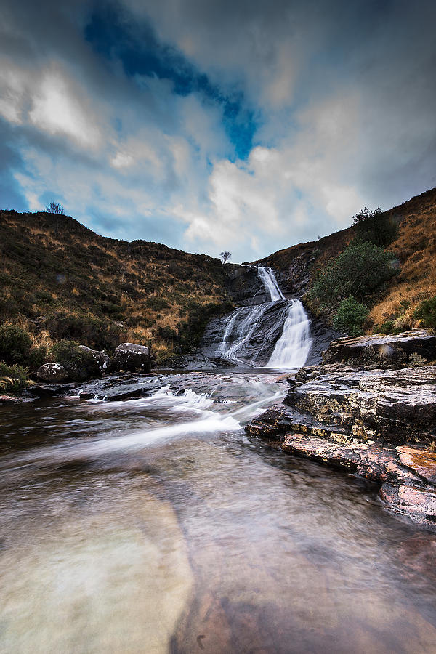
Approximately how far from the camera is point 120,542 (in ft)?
6.34

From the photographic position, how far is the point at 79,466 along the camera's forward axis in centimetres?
354

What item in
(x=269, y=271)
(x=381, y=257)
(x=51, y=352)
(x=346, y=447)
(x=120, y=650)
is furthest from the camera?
(x=269, y=271)

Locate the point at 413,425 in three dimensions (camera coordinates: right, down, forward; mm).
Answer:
(2740, 1378, 3379)

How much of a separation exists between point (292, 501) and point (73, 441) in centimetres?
426

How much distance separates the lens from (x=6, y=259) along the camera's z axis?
19.8 meters

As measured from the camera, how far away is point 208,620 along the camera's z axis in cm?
134

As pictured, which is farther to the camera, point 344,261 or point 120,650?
point 344,261

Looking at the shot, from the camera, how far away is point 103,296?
76.6ft

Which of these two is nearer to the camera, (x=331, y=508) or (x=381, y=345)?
(x=331, y=508)

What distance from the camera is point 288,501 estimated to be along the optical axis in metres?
2.60

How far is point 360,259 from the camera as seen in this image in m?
14.9

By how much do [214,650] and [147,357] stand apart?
13.3 metres

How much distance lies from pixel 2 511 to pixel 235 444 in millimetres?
3145

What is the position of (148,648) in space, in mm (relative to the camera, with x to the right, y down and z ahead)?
(-347, 1610, 1209)

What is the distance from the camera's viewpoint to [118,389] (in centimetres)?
949

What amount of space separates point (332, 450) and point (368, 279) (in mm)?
14554

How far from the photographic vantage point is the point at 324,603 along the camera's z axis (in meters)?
1.45

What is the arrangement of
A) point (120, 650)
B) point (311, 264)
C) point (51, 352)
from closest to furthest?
point (120, 650) → point (51, 352) → point (311, 264)

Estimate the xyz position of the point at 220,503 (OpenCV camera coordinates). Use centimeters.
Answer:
(3, 187, 255)

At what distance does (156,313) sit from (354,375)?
21.4 meters

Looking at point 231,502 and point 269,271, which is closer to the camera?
point 231,502

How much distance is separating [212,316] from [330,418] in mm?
23231
